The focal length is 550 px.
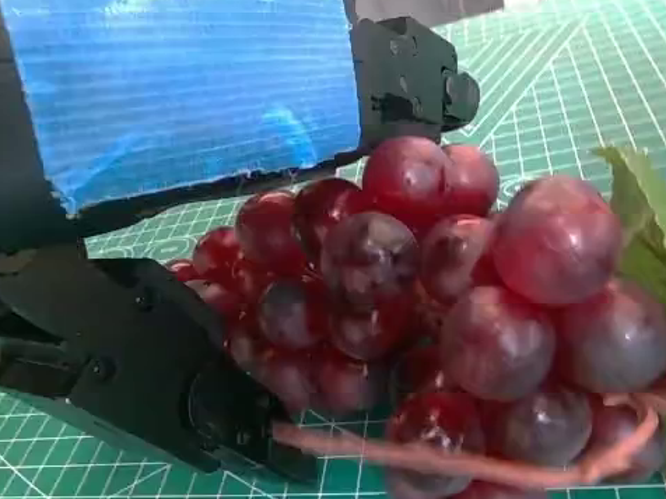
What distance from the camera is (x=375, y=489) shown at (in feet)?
0.392

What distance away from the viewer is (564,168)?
18.6 cm

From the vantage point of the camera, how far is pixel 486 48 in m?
0.293

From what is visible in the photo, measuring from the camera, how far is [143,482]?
0.469 ft
